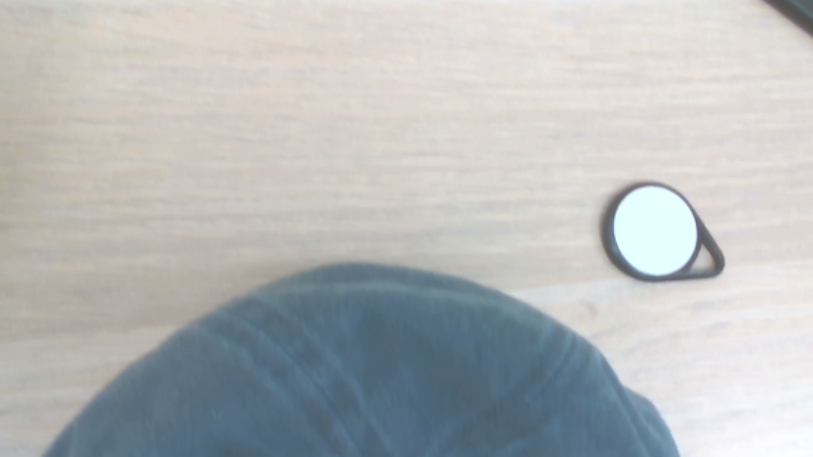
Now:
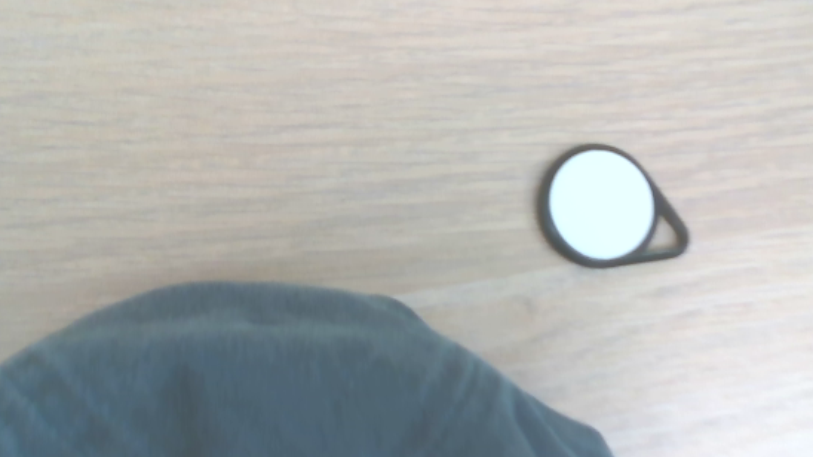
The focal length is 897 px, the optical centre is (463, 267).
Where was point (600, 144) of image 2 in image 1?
[656, 182]
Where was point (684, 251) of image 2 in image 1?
[720, 273]
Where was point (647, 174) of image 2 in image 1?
[693, 209]
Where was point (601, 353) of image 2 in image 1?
[648, 353]
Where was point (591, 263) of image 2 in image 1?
[644, 277]
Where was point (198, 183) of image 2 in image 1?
[335, 193]
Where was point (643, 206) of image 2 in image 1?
[688, 235]
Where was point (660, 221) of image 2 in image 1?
[702, 248]
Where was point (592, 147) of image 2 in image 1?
[649, 184]
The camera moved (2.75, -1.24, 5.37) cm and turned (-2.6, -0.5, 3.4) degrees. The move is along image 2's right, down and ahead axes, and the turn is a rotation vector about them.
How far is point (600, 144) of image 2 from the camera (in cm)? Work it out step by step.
Match in image 1: (656, 182)
Lens distortion: small
Without the rotation = (656, 182) rotated by (2.6, 0.5, -3.4) degrees = (659, 129)
Disparity in x = 659 - 600 = 59 px
Pixels from centre = 659 - 463 = 196 px
Depth = (focal length · move right - pixels from centre · move ahead) / disparity = (897 · 2.75 - 196 · 5.37) / 59 = (2466.75 - 1052.52) / 59 = 1414.23 / 59 = 24.0 cm
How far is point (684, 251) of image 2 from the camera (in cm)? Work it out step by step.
Match in image 1: (720, 273)
Lens distortion: small
Without the rotation = (720, 273) rotated by (2.6, 0.5, -3.4) degrees = (727, 217)
Disparity in x = 727 - 684 = 43 px
Pixels from centre = 727 - 463 = 264 px
Depth = (focal length · move right - pixels from centre · move ahead) / disparity = (897 · 2.75 - 264 · 5.37) / 43 = (2466.75 - 1417.68) / 43 = 1049.07 / 43 = 24.4 cm
